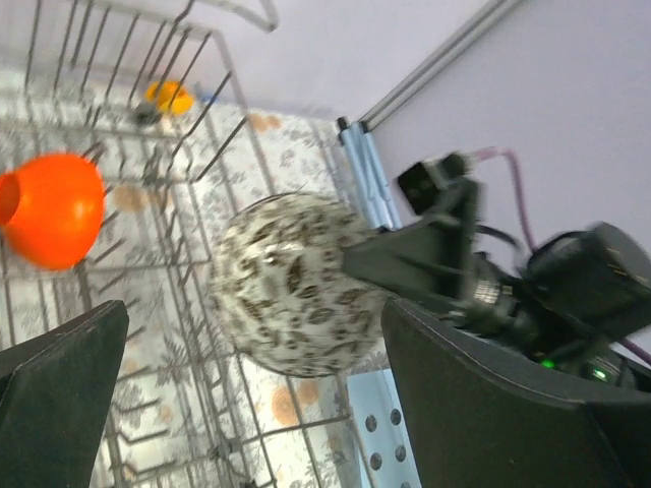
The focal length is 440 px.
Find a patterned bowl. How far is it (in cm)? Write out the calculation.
Location: (298, 312)
Edges: (281, 194), (309, 376)
Apparent size = sqrt((309 - 281)^2 + (376 - 194)^2) = 184 px
Real size ≈ 11.9 cm
Depth = focal length * real size / apparent size = 440 * 11.9 / 184 = 28.5 cm
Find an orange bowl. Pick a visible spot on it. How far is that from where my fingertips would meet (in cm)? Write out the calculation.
Where the fingertips would meet: at (257, 303), depth ≈ 14.9 cm
Orange bowl: at (50, 193), depth ≈ 36.7 cm
Forward = object depth - fingertip depth = 36.7 - 14.9 = 21.8 cm
Right of the fingertips ≈ -17.8 cm
Down from the fingertips ≈ -6.5 cm
Total distance = sqrt(forward^2 + right^2 + down^2) = sqrt(21.8^2 + (-17.8)^2 + (-6.5)^2) = 28.9 cm
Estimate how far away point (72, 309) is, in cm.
44.0
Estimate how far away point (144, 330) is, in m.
0.472
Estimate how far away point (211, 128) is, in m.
0.659
